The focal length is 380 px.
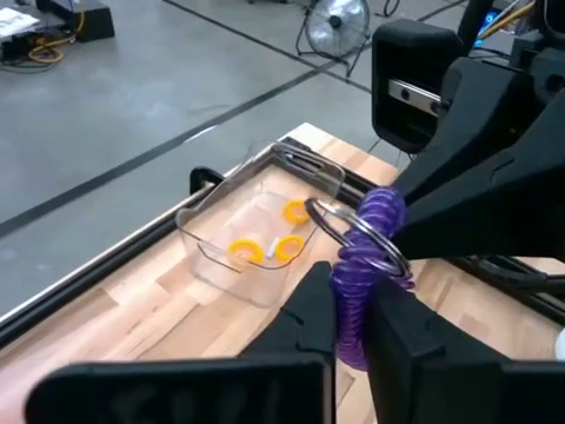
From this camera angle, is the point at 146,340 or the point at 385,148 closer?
the point at 146,340

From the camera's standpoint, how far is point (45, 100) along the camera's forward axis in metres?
2.232

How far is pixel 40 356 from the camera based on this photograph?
1.560 ft

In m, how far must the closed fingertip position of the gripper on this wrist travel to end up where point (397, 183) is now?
0.036

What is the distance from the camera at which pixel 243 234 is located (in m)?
0.643

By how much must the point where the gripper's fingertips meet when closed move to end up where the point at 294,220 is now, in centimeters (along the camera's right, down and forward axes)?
(0.3, -0.5, 56.2)

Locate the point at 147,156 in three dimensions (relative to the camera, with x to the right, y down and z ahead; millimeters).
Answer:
(-676, -283, 1994)

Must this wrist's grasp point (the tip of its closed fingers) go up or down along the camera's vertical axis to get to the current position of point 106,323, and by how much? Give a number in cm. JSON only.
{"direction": "down", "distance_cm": 12.4}

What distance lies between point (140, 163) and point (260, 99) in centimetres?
94.2

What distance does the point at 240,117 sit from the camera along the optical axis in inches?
92.43

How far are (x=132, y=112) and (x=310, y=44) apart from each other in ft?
5.195

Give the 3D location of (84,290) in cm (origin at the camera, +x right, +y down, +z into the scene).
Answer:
(-26.7, 10.6, 53.8)

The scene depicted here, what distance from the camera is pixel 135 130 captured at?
7.006ft

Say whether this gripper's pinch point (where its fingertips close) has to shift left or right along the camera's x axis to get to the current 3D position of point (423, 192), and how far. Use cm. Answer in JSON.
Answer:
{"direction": "right", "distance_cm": 2.5}

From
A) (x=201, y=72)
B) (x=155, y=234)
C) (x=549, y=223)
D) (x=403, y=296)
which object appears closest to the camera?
(x=403, y=296)

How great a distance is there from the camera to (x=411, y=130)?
199 millimetres

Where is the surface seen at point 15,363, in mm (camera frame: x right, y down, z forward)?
(-308, 176, 467)

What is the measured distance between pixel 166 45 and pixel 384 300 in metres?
3.220

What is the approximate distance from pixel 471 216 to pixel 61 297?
54.4 centimetres

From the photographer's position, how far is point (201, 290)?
1.838 feet

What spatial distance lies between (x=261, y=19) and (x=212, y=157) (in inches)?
83.25

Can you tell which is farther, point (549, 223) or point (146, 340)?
point (146, 340)

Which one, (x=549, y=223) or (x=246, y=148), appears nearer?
(x=549, y=223)

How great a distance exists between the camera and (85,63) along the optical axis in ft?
8.471

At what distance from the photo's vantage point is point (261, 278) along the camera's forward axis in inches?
23.02

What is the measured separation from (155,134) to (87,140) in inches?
12.94

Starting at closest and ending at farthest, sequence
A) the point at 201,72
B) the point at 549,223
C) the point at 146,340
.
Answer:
the point at 549,223
the point at 146,340
the point at 201,72
